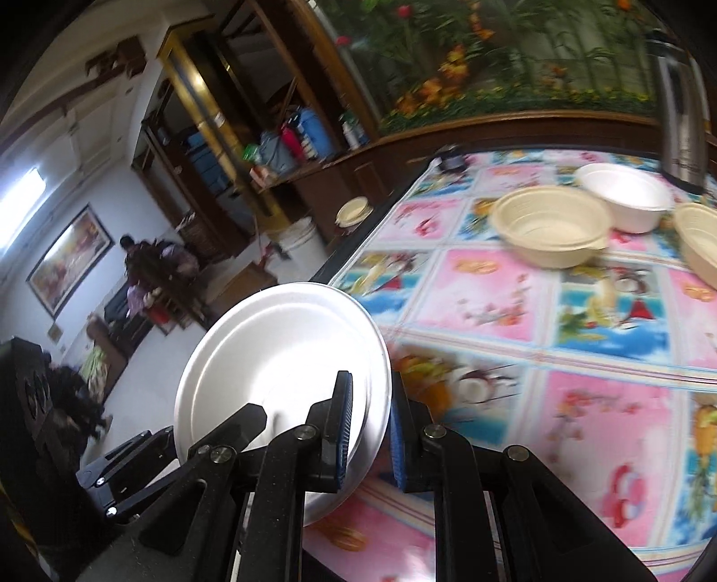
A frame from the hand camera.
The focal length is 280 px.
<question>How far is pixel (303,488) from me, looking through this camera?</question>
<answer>Around 6.0 centimetres.</answer>
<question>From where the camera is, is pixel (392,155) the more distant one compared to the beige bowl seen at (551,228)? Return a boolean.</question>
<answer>True</answer>
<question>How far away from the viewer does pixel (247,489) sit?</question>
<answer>Around 6.3 centimetres.</answer>
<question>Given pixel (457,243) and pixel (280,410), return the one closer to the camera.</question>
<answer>Pixel (280,410).</answer>
